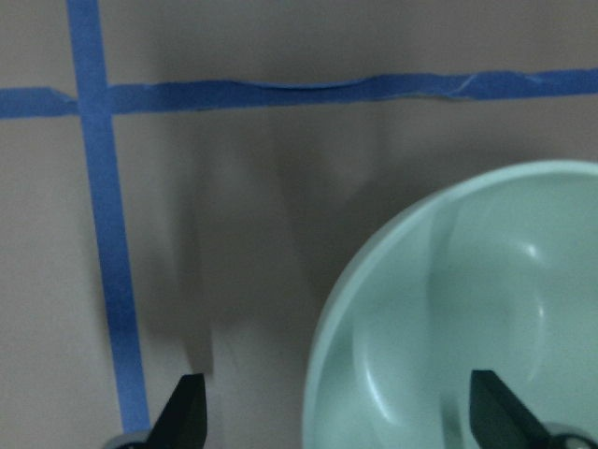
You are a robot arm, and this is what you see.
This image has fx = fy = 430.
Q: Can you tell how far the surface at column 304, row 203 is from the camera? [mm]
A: Roughly 165 mm
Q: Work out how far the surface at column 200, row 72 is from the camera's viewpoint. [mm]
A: Roughly 154 mm
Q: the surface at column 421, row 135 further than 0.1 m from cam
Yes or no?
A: Yes
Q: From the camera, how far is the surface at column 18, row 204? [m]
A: Roughly 0.153 m
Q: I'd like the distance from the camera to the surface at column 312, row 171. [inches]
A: Roughly 6.4 in
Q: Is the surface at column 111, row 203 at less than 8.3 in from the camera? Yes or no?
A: Yes
